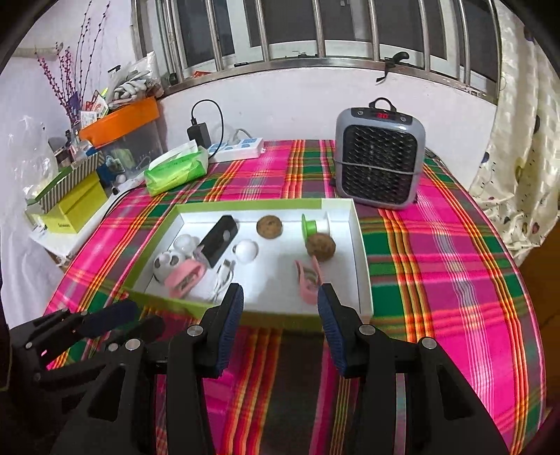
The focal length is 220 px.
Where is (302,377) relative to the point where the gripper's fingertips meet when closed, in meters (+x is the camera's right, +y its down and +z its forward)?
(0.018, 0.076, 0.013)

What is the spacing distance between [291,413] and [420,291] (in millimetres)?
166

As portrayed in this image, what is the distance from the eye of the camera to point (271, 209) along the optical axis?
26.7 cm

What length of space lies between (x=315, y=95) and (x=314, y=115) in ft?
0.179

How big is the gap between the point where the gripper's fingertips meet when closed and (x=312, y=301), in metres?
0.064

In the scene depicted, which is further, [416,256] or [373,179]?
[373,179]

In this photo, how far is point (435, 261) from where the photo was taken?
0.200m

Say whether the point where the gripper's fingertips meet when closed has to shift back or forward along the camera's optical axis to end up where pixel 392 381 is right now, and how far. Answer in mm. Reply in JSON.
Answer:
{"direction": "back", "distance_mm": 81}

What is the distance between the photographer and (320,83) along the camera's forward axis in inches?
16.87

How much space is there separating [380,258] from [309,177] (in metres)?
0.200

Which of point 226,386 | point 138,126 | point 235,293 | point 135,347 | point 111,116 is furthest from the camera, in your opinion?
point 138,126

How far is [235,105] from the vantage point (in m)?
0.510

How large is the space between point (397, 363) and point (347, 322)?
0.029 meters

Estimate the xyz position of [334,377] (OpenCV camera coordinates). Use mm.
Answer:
(44, 112, 138)

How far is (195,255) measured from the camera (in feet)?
0.730

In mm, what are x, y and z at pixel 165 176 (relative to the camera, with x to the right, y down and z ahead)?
(-232, -120, 386)

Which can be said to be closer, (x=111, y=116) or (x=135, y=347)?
(x=135, y=347)

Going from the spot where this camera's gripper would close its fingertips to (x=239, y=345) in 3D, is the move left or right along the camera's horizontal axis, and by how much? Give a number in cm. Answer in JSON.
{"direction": "left", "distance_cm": 3.5}

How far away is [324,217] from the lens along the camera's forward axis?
260 mm

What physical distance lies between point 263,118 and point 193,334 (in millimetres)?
575

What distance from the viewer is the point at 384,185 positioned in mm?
246

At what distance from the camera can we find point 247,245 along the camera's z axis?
23.7 cm

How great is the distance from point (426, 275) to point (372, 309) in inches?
4.09

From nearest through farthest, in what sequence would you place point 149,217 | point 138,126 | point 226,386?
point 226,386 → point 149,217 → point 138,126

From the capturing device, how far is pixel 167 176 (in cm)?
38.6

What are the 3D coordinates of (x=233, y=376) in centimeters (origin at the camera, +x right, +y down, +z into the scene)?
(-3.7, 11.6, 14.8)

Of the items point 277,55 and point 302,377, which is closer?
point 302,377
